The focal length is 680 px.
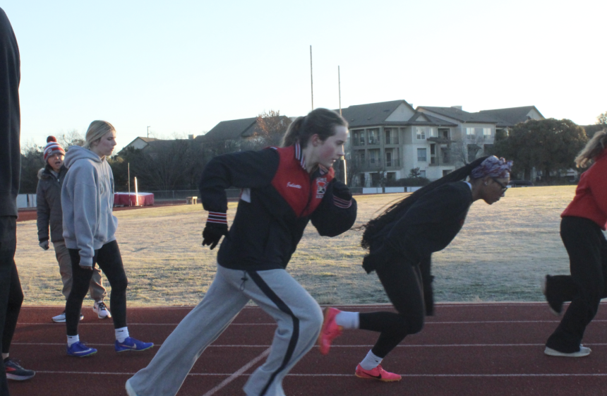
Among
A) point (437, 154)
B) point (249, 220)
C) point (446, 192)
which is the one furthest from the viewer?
point (437, 154)

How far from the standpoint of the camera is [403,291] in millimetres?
4488

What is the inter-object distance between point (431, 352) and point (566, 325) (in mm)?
1088

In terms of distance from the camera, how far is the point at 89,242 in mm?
5428

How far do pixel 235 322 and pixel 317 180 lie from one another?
139 inches

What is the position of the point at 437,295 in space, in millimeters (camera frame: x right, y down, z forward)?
(1721, 1244, 8782)

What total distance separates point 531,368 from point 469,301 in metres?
3.04

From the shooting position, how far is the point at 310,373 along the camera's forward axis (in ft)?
17.1

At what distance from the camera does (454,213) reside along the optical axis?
4547 mm

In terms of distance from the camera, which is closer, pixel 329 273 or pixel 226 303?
pixel 226 303

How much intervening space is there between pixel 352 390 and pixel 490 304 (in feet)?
11.9

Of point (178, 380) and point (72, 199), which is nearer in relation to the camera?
point (178, 380)

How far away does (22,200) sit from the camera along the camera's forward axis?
53.5 m

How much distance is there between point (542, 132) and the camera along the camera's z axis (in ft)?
173

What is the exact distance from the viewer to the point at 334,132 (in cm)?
381

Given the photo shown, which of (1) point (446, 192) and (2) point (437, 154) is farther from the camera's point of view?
(2) point (437, 154)

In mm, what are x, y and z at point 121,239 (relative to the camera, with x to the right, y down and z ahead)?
(-5135, 1173, 19110)

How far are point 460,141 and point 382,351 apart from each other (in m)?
67.6

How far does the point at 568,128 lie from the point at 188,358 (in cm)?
5314

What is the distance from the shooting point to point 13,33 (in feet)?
8.08

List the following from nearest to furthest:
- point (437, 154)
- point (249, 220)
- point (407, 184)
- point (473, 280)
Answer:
point (249, 220)
point (473, 280)
point (407, 184)
point (437, 154)

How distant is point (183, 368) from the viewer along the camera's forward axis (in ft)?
12.9

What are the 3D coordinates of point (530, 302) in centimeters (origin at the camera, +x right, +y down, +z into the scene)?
(261, 120, 793)
